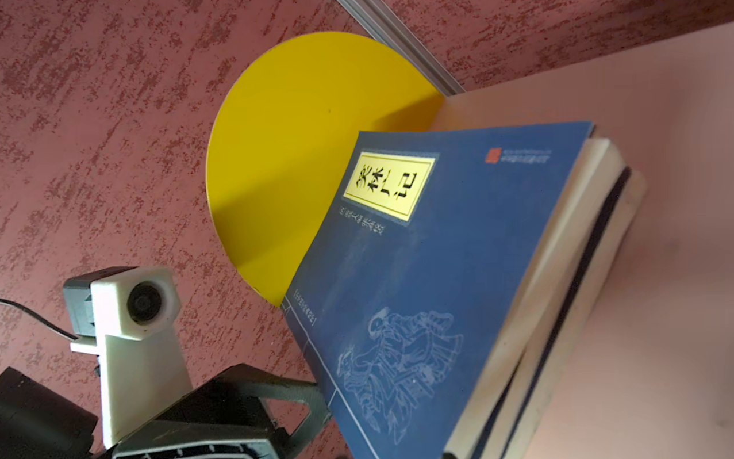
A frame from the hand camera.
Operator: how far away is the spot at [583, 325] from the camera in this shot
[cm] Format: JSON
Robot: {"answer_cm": 13.5}
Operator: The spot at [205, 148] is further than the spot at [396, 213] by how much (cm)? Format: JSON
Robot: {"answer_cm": 34.2}
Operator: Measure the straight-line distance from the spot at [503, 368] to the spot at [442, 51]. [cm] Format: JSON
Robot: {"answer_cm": 59.4}
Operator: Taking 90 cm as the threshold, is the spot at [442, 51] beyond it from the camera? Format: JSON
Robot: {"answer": false}
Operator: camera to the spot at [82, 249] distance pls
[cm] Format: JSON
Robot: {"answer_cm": 49.8}
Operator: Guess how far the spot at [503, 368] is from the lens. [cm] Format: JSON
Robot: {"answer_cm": 12.2}
